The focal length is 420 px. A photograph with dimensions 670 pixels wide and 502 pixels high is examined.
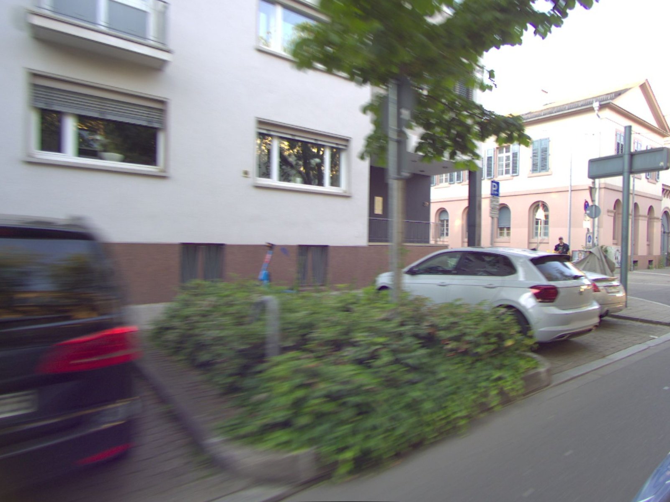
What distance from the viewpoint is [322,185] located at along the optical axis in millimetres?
10981

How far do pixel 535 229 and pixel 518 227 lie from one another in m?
1.00

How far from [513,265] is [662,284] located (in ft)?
45.6

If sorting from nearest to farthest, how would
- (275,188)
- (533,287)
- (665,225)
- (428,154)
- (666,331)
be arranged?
1. (533,287)
2. (428,154)
3. (666,331)
4. (275,188)
5. (665,225)

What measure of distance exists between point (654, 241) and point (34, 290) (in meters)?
32.5

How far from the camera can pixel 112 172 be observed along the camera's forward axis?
794 centimetres

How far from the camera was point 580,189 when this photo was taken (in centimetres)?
2235

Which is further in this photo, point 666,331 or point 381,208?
point 381,208

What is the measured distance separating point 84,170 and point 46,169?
0.56 meters

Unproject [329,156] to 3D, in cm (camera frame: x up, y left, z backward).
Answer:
(243, 15, -1109)

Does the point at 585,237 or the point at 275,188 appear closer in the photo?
the point at 275,188

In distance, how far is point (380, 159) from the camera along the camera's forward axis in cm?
1422

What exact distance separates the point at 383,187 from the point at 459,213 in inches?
603

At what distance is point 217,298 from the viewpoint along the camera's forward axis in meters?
5.85

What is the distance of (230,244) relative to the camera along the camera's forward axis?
30.5ft

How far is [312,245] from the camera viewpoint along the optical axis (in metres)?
10.7

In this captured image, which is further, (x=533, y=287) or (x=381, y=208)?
(x=381, y=208)

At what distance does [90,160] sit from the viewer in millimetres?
7919

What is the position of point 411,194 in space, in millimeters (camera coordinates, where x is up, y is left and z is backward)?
(2115, -3014, -16123)

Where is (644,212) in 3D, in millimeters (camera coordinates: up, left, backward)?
(2234, -18574, -24304)

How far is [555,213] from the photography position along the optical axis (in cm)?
2345

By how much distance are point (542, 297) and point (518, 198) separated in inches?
864

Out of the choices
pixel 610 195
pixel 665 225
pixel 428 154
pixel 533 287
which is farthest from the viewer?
pixel 665 225
